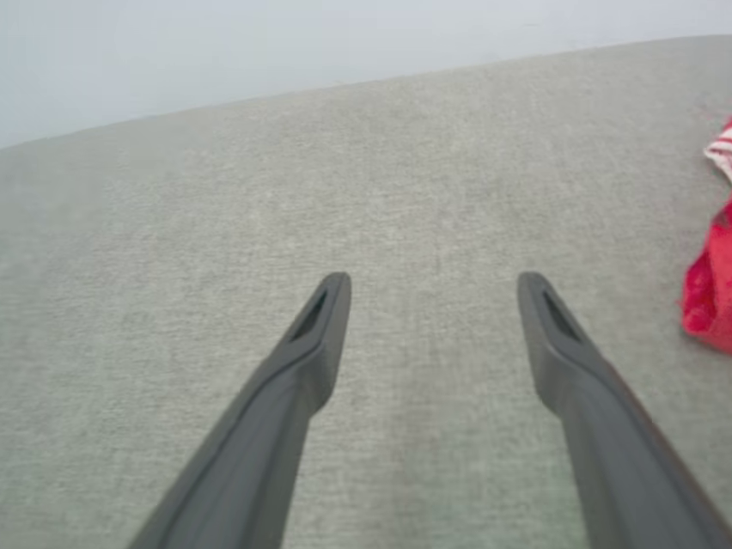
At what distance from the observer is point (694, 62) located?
0.25m

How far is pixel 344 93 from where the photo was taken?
1.107 ft

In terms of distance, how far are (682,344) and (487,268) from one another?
7.5cm

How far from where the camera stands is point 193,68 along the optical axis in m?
0.54

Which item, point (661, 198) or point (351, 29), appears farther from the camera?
point (351, 29)

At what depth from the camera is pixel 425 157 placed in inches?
9.21

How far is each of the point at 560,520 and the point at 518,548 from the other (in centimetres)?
1.4

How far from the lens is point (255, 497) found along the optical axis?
64mm

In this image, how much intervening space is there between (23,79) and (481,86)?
24.03 inches

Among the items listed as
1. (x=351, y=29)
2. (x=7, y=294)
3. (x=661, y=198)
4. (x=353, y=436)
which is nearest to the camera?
(x=353, y=436)

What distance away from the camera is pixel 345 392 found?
0.491 ft

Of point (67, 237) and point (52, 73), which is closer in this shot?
point (67, 237)

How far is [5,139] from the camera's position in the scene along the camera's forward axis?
0.65 metres

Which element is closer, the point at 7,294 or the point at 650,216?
the point at 650,216

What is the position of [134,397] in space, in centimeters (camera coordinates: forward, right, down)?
(17.1, -8.6, 4.6)

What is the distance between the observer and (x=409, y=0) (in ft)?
1.48

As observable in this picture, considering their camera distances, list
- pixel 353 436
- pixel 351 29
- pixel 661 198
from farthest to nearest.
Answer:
pixel 351 29, pixel 661 198, pixel 353 436

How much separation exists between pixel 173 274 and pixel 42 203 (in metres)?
0.16

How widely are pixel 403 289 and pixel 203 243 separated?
11.2cm

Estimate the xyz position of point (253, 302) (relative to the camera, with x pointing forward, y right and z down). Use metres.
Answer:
(0.188, -0.047, 0.012)

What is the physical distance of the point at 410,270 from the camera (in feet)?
0.58

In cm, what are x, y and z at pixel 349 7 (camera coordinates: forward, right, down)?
(46.6, -1.9, -29.9)

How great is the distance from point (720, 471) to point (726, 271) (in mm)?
60
